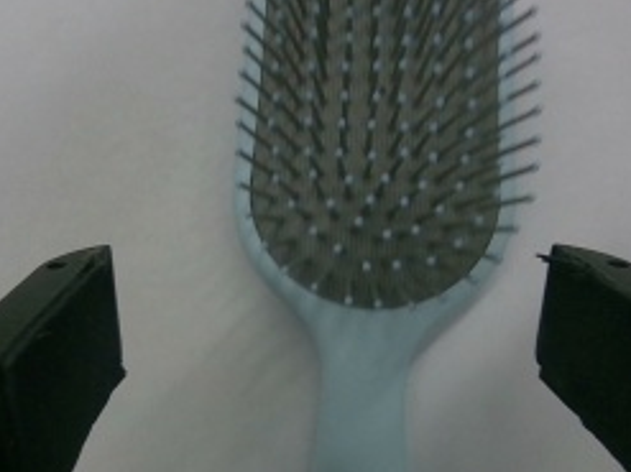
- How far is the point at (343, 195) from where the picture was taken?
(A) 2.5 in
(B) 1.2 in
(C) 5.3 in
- C
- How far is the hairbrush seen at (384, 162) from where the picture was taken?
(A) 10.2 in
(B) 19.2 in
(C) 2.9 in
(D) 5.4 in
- D
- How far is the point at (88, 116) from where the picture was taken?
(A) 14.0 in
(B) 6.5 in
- B
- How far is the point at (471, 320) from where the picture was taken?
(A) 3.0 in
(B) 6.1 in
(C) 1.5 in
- B
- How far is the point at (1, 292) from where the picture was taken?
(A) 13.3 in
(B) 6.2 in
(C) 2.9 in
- B
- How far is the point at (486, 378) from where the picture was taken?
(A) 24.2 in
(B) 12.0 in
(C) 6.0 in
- C
